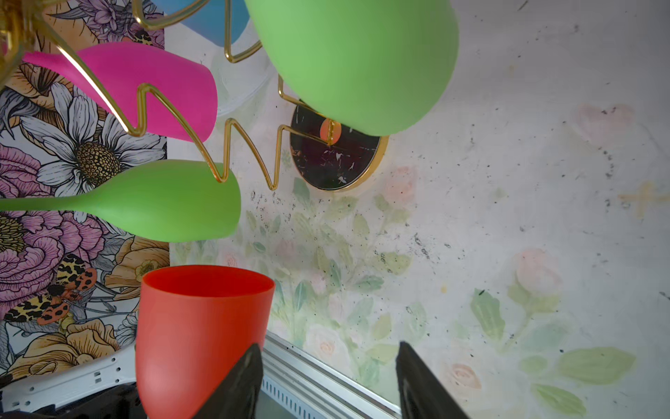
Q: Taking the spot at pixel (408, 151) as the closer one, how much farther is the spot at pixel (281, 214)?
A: 5.1 inches
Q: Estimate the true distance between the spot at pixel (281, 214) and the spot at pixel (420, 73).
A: 13.3 inches
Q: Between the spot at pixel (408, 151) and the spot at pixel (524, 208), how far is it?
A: 5.2 inches
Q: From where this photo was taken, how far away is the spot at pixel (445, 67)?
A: 4.9 inches
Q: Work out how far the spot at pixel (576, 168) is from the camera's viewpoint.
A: 8.3 inches
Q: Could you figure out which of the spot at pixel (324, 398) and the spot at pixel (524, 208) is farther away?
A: the spot at pixel (324, 398)
